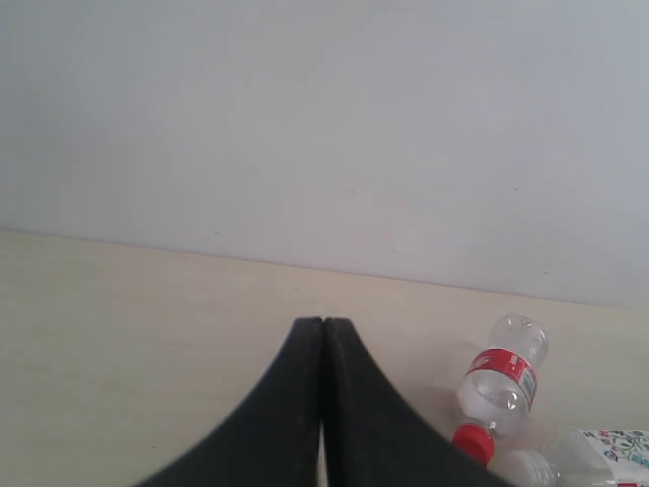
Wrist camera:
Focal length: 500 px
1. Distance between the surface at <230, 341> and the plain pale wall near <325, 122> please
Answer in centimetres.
28.1 centimetres.
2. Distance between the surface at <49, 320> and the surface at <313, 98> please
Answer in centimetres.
37.1 centimetres.
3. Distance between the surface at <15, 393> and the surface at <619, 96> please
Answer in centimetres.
71.0 centimetres.
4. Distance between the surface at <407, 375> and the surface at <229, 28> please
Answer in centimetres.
42.1 centimetres.
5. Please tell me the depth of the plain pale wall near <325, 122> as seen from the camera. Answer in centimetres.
61.3 centimetres.
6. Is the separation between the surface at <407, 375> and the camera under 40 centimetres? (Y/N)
N.
